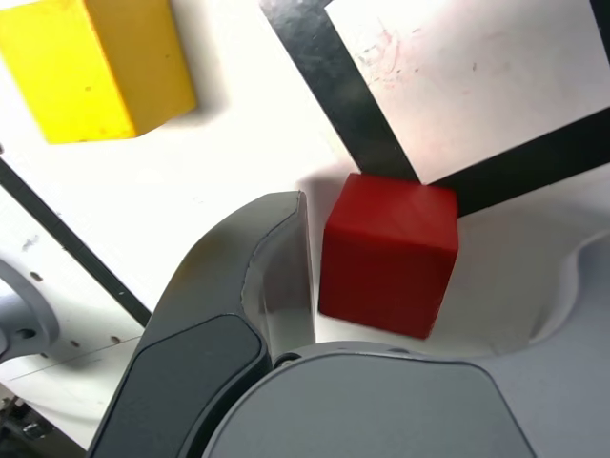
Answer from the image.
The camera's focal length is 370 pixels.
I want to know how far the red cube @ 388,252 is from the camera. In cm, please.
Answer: 10.7 cm.
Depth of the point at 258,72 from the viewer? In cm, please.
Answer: 13.5 cm.
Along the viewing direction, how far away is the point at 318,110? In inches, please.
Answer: 5.3 in.
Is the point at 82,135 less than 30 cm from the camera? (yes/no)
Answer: Yes.
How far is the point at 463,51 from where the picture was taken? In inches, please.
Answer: 4.4 in.
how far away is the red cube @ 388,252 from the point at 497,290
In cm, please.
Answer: 7.6 cm.
